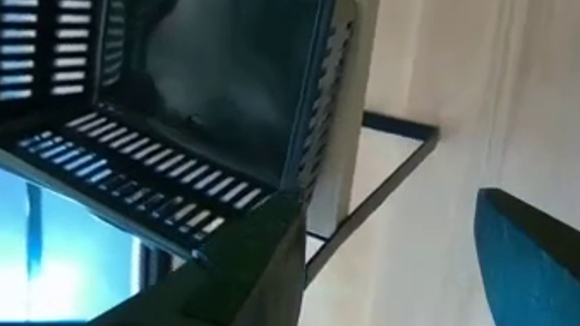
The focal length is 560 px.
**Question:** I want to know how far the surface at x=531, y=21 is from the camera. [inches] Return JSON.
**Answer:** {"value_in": 11.9}

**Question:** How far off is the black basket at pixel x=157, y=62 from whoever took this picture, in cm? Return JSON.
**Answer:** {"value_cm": 26.4}

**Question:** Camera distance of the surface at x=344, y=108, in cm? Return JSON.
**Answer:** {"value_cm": 21.8}

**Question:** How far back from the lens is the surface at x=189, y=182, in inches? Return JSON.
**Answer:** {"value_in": 9.6}

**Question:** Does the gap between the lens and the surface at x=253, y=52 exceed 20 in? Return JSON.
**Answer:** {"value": false}

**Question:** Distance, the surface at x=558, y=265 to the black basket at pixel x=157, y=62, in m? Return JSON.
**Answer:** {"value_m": 0.224}

